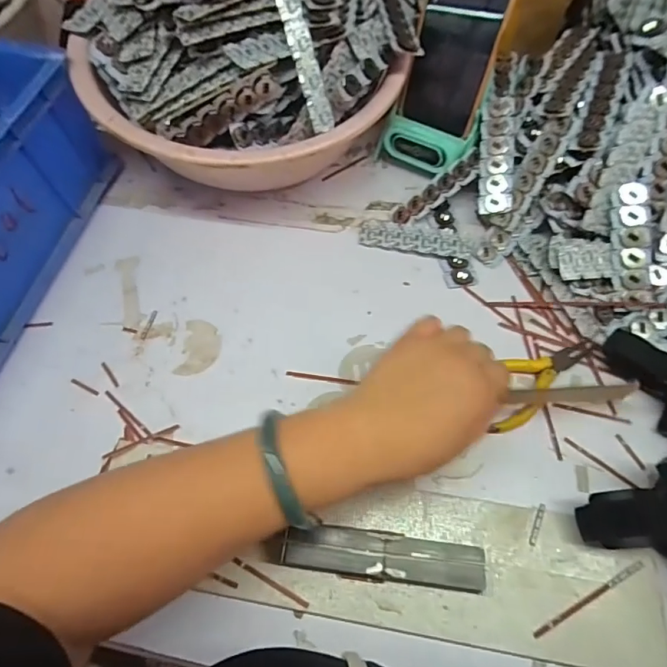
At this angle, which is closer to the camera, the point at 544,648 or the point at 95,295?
the point at 544,648

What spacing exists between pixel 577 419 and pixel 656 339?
0.346ft

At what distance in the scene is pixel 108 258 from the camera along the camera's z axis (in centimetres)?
47.2

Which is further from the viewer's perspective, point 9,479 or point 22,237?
point 22,237

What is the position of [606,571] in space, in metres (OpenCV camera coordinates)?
(0.184, 0.160, 0.317)

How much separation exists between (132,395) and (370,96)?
34.7cm

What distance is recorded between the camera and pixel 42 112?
414 millimetres

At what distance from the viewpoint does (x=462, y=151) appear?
0.465 meters

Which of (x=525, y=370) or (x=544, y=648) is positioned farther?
(x=525, y=370)

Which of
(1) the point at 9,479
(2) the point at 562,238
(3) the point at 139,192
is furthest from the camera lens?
(3) the point at 139,192

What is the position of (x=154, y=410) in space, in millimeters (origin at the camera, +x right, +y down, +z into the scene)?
(-152, 65, 397)

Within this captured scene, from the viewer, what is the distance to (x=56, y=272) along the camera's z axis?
0.466 metres

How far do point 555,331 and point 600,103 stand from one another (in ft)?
0.684

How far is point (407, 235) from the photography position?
45.9 centimetres

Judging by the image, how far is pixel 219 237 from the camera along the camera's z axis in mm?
477

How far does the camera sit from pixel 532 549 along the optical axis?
1.071ft

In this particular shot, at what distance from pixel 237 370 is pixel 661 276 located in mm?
384

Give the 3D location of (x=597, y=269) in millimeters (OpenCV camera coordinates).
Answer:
(232, -57, 408)

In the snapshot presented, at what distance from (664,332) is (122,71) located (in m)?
0.526

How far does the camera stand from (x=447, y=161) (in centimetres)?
46.7

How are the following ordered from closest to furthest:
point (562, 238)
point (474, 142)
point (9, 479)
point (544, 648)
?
1. point (544, 648)
2. point (9, 479)
3. point (562, 238)
4. point (474, 142)

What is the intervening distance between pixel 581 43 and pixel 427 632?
0.537 m

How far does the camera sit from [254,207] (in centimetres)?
49.7
